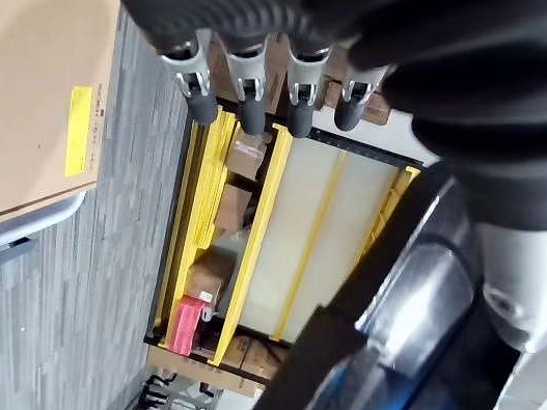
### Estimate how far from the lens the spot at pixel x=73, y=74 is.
399 millimeters

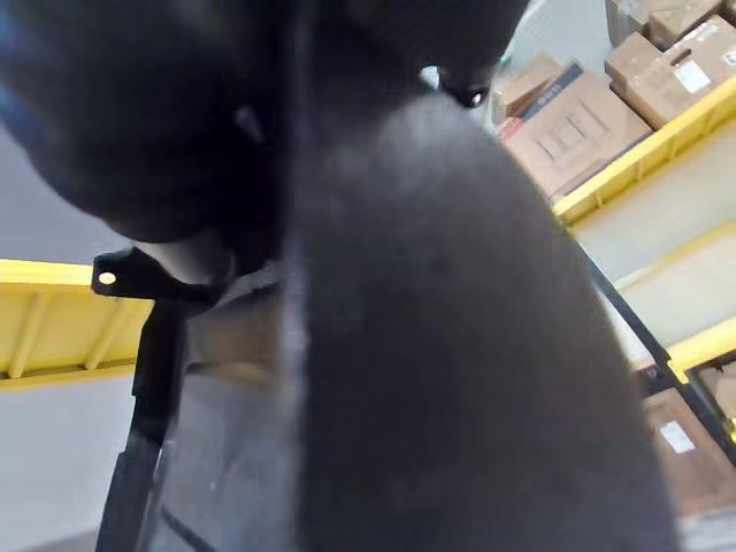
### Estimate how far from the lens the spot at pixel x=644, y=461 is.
62 millimeters

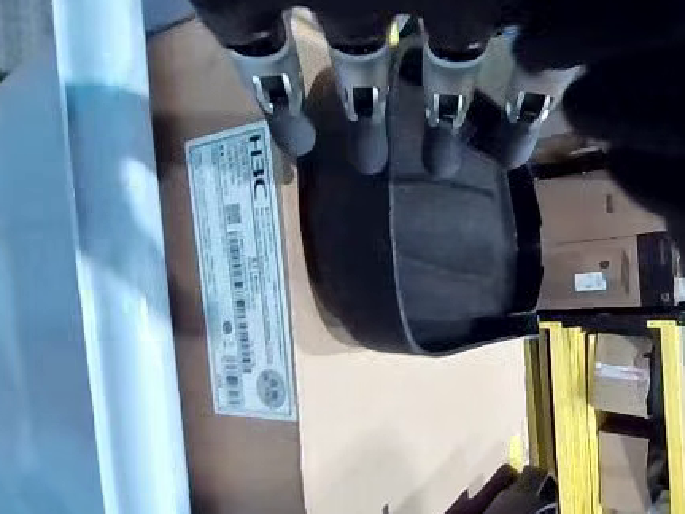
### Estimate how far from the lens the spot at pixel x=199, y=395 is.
241 millimeters

